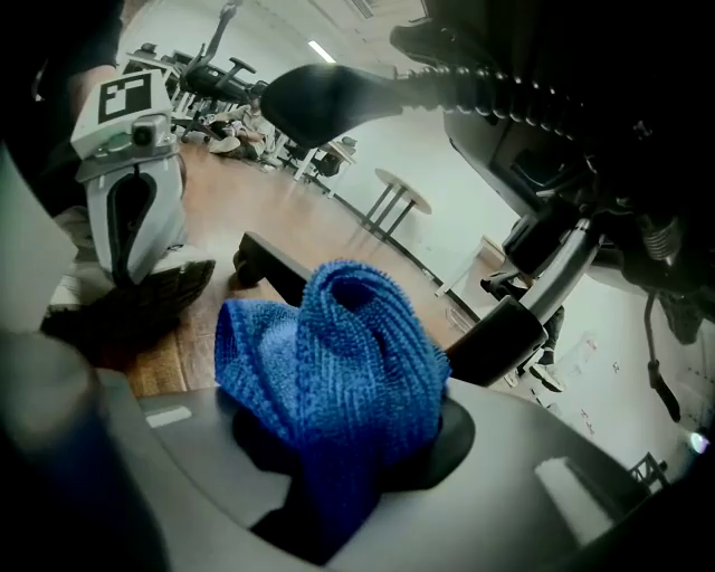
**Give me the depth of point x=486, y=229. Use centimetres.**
201.2cm

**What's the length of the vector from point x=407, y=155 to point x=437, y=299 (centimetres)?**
249.5cm

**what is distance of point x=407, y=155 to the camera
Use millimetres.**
2419mm

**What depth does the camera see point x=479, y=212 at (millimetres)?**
2032mm

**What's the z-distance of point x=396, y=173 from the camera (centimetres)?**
253.5cm

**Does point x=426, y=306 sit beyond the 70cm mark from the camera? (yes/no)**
yes

